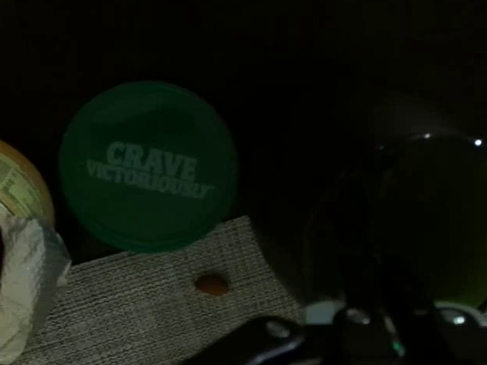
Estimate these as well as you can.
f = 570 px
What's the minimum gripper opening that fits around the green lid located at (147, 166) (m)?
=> 0.085
